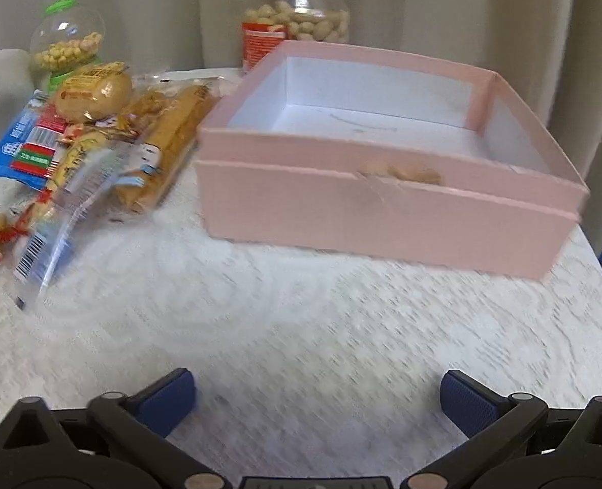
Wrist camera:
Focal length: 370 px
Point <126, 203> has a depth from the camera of 0.216m.
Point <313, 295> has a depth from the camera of 0.185m.
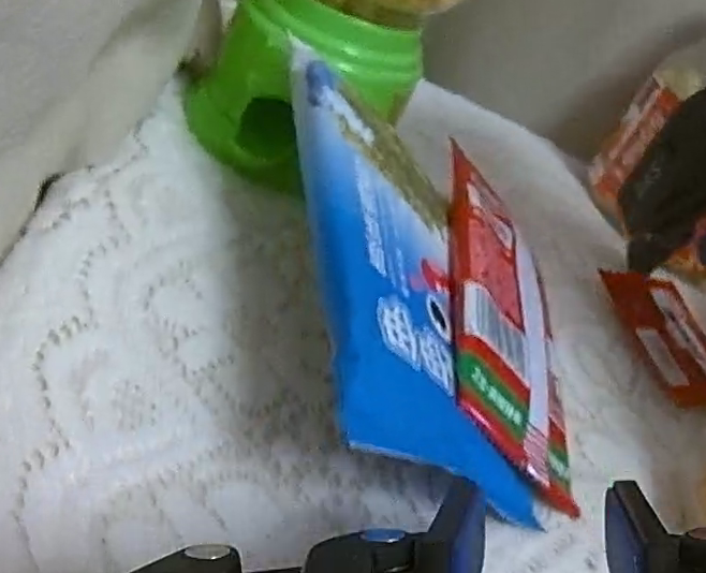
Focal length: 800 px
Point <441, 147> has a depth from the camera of 0.378m.
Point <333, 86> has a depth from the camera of 0.227m.
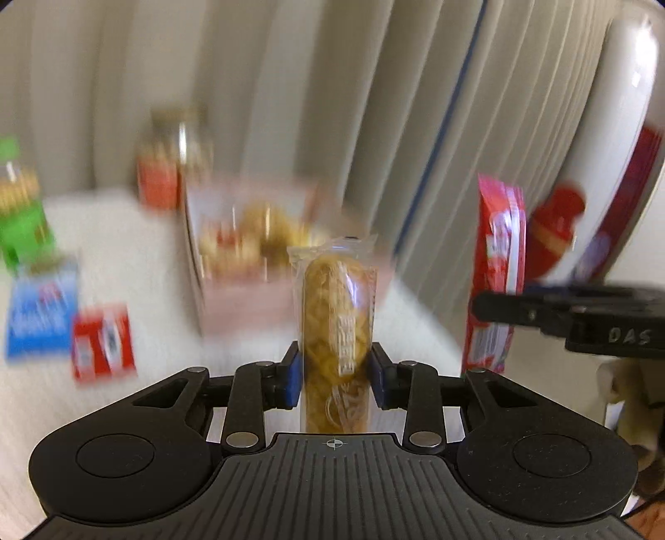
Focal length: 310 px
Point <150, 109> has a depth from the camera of 0.365m.
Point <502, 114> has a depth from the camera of 0.635m.
